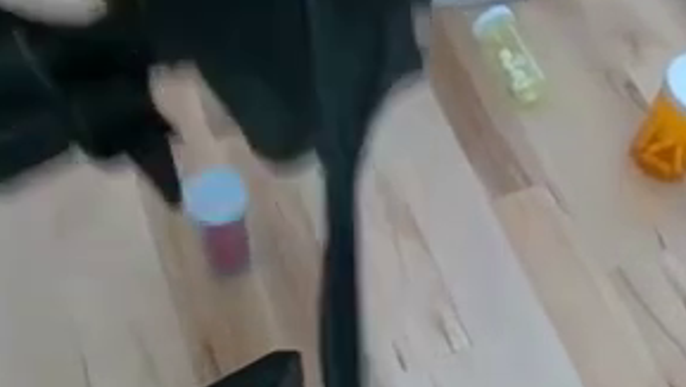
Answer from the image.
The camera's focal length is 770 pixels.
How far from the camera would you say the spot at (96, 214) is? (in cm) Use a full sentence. The spot at (96, 214) appears at a camera distance of 42.0 centimeters.
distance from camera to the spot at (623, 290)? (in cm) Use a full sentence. The estimated depth of the spot at (623, 290) from the camera is 40.2 centimeters.
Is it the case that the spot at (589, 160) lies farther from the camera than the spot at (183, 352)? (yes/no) yes
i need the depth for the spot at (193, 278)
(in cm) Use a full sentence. Seen from the camera, the spot at (193, 278) lies at a depth of 40.0 centimeters.
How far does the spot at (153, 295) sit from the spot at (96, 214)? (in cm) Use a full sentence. A straight line from the spot at (96, 214) to the spot at (153, 295) would be 5.6 centimeters long.
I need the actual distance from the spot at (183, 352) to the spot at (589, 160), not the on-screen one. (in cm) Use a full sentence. The straight-line distance between the spot at (183, 352) and the spot at (589, 160) is 25.2 centimeters.
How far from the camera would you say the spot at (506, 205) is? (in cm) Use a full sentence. Relative to the camera, the spot at (506, 205) sits at a depth of 43.1 centimeters.
